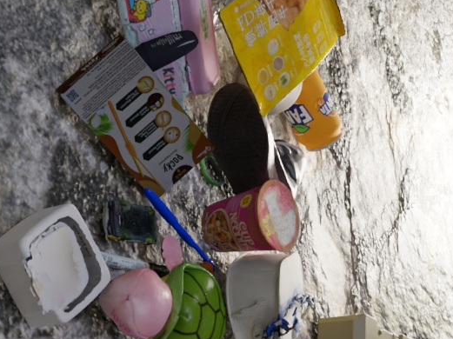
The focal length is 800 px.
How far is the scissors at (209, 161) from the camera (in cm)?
112.0
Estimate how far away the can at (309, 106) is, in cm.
131.4
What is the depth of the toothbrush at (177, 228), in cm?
102.8
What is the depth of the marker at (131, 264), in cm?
95.5
